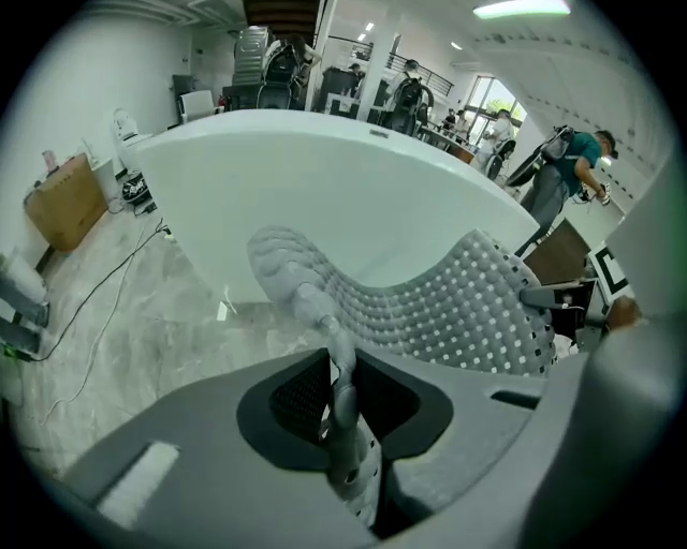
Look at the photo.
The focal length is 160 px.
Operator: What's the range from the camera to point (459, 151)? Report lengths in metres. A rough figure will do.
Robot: ~2.44 m
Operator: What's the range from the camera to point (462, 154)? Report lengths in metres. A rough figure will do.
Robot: ~2.46 m
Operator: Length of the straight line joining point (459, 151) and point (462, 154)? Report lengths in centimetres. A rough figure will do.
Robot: ~8 cm
